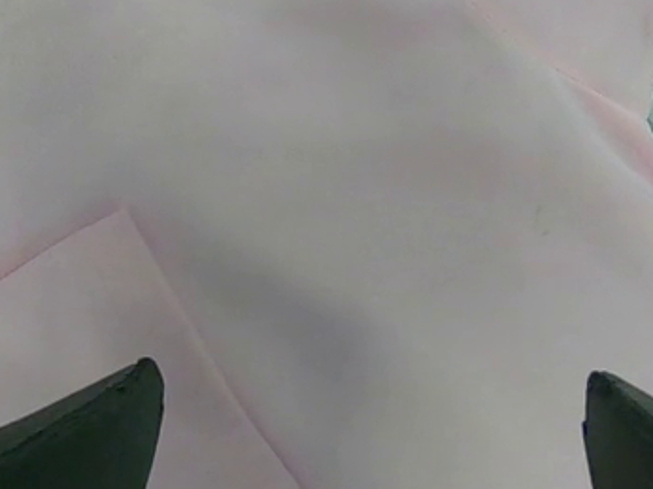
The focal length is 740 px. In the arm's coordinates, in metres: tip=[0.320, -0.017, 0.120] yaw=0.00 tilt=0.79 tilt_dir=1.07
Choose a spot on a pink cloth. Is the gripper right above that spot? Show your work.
Pink cloth: pixel (274, 118)
Where the gripper would land: (240, 289)
Offset right in the picture ≈ 0.012 m
Offset up in the picture ≈ 0.055 m
Picture right, in the arm's axes = (cos(yaw), sin(yaw)) = (cos(0.00), sin(0.00)) = (1.000, 0.000)
Picture up, in the arm's axes = (-sin(yaw), cos(yaw)) = (0.000, 1.000)
Move = offset right × picture right + offset up × picture up = 0.012 × (1.000, 0.000) + 0.055 × (0.000, 1.000) = (0.012, 0.055) m
Goal = tip + move = (0.320, -0.017) + (0.012, 0.055) = (0.332, 0.038) m
Distance to move = √(0.012² + 0.055²) = 0.056 m
Lined up (within 0.02 m)? 0.056 ≥ 0.02, so no
